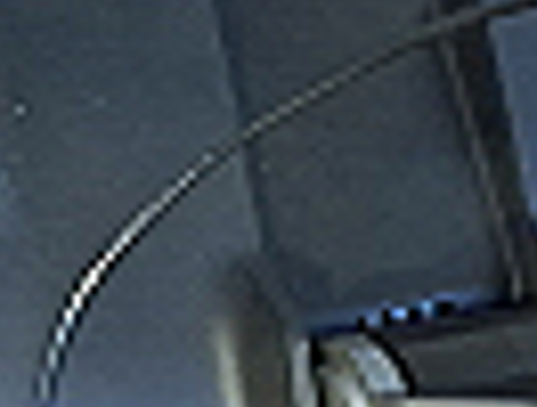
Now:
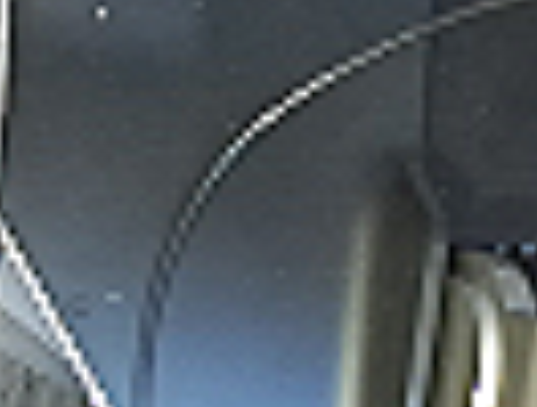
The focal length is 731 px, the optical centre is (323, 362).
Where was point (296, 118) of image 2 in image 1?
[133, 253]
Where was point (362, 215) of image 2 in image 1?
[222, 330]
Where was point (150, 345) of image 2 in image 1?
out of view
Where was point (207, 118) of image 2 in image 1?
[42, 279]
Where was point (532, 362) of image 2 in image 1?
out of view
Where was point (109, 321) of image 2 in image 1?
out of view
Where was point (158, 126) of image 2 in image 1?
out of view
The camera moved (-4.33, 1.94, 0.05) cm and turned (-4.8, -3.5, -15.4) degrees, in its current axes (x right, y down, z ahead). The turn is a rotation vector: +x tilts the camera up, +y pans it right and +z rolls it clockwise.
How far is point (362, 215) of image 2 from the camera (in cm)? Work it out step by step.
In image 1: (222, 330)
Lens distortion: small
Corrected for the turn = (222, 330) rotated by (4.8, 3.5, 15.4) degrees = (286, 250)
Shift in x = 286 - 362 = -76 px
Pixels from centre = 286 - 323 = -37 px
Depth = (focal length * move right - pixels from centre * move ahead) / shift = (731 * (-4.33) - (-37) * 0.05) / (-76) = (-3165.23 - (-1.85)) / (-76) = -3163.38 / (-76) = 41.6 cm
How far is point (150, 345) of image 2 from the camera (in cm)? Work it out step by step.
In image 1: out of view, so can't triangulate
Estimated depth ≈ 38.8 cm
